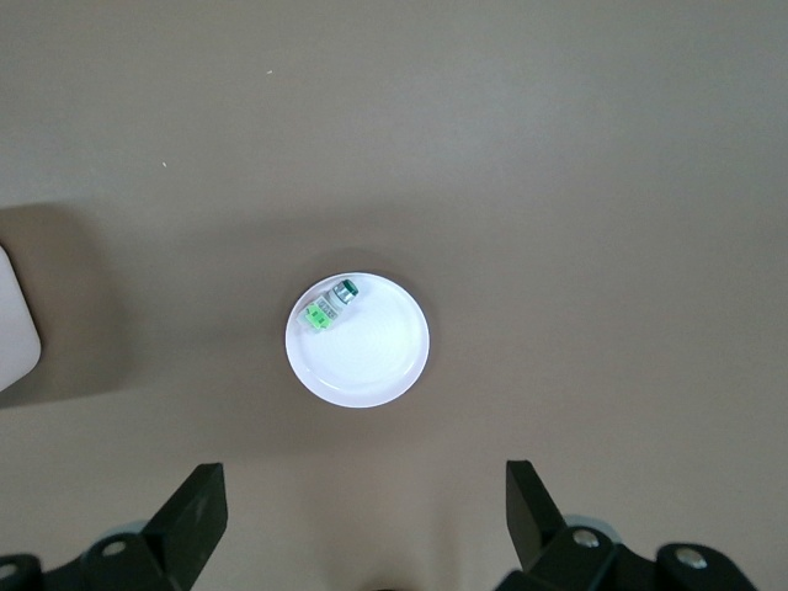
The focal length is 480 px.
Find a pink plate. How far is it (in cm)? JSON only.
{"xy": [376, 357], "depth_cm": 63.4}
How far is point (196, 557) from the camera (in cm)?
12.8
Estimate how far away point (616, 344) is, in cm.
63.7
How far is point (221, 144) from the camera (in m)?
0.565
